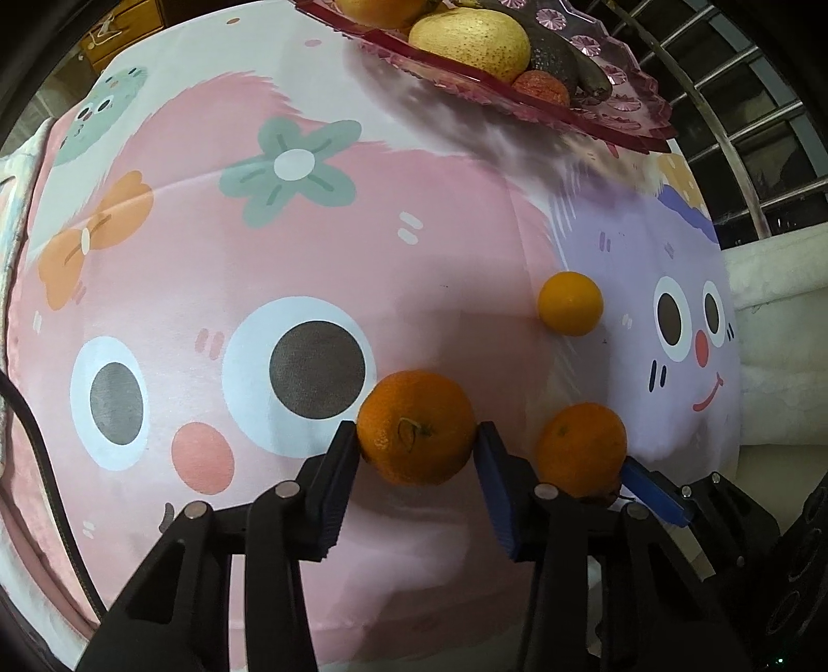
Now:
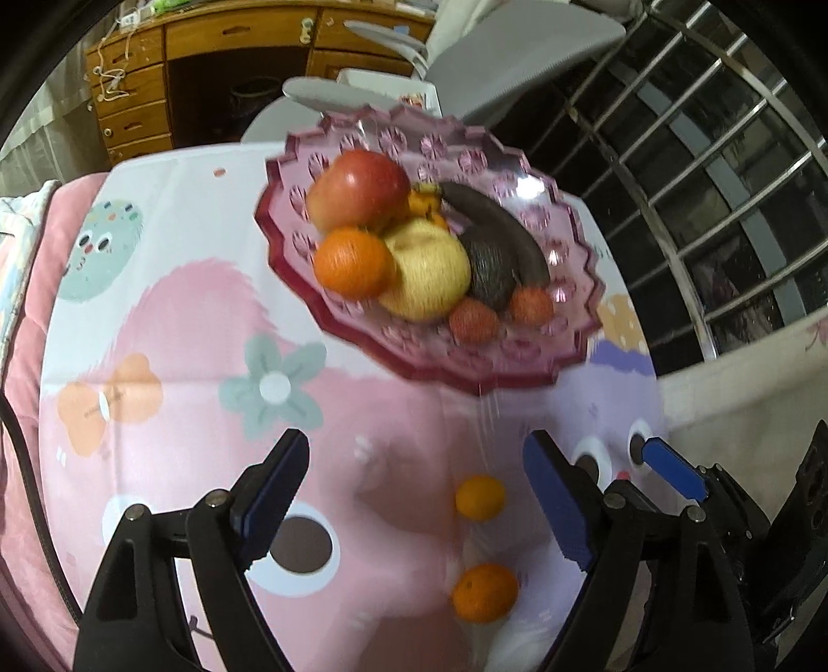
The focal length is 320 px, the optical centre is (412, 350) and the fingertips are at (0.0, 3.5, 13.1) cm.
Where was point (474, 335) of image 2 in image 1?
[543, 97]
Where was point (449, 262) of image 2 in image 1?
[506, 21]
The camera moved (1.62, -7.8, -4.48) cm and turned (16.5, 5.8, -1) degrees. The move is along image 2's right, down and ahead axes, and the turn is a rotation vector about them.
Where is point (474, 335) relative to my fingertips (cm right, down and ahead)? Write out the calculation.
Match in image 1: (543, 97)
Lens distortion: too large to triangulate
Depth ≈ 19.3 cm
Right of the camera = (x − centre x) × depth / focal length = (474 − 412) × 19.3 / 320 = 3.7 cm
Down from the camera = (y − centre y) × depth / focal length = (335 − 350) × 19.3 / 320 = -0.9 cm
Offset = (right, down, depth) − fingertips = (3.7, -0.9, 19.3) − (0.0, 3.5, 13.1) = (3.7, -4.4, 6.2) cm
Would the fingertips close on that exact spot? no
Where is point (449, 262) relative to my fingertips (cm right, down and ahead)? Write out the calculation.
Match in image 1: (506, 21)
Lens distortion: too large to triangulate
Depth ≈ 18.0 cm
Right of the camera ≈ 2.1 cm
Down from the camera ≈ -5.1 cm
Offset = (right, down, depth) − fingertips = (2.1, -5.1, 18.0) − (0.0, 3.5, 13.1) = (2.1, -8.6, 4.9) cm
Would the fingertips close on that exact spot? no
